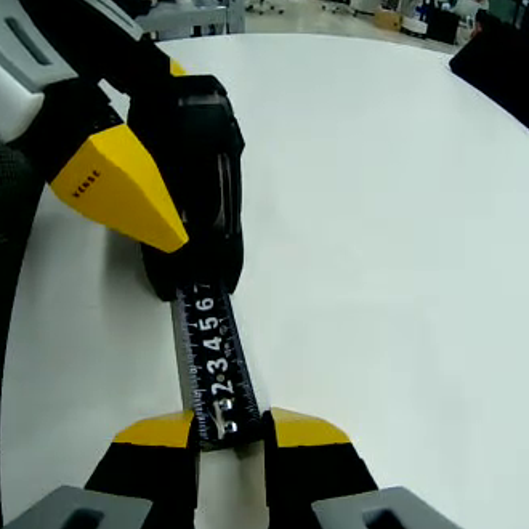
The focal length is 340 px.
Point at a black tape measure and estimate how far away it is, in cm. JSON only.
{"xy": [210, 355], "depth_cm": 12.8}
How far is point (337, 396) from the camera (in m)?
0.129
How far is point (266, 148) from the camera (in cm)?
24.1
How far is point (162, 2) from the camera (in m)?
0.872
